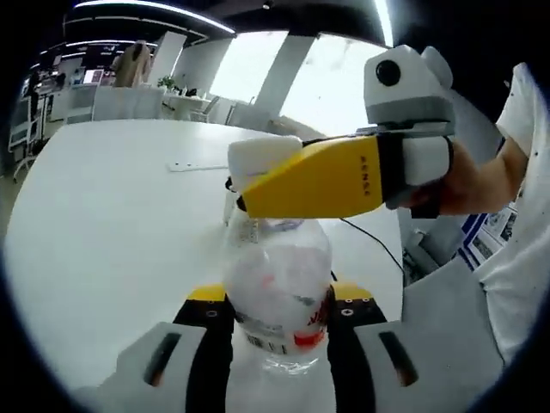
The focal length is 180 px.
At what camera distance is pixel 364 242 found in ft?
1.477

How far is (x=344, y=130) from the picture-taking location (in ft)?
7.703

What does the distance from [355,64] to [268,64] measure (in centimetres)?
171.8

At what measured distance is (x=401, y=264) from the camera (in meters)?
0.417

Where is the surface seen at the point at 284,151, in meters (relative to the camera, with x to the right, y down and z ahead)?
(0.002, -0.020, 0.066)

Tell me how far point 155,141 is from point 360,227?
0.724 metres

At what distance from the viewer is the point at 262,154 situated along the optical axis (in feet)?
0.216

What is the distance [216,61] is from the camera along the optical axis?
11.428 feet

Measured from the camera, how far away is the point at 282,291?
0.237 feet

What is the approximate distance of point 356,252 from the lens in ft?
1.277

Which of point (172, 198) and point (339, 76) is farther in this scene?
point (339, 76)

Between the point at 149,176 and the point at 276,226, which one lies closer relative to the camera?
the point at 276,226

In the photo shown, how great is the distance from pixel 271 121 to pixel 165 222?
2417 millimetres

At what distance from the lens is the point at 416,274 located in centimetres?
143.7

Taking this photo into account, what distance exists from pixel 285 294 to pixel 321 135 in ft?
9.031

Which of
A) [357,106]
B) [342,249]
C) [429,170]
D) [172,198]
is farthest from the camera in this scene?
[357,106]

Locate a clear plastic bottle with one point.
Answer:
(279,292)

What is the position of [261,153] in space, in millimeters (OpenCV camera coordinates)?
(-7, -19, 66)
